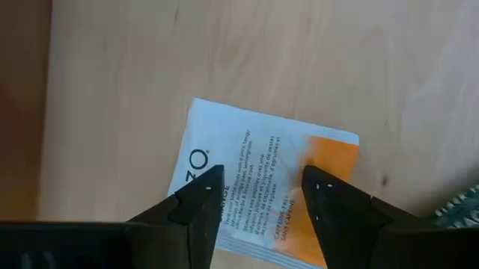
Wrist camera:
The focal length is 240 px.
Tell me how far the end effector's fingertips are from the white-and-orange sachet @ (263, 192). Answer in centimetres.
0.8cm.
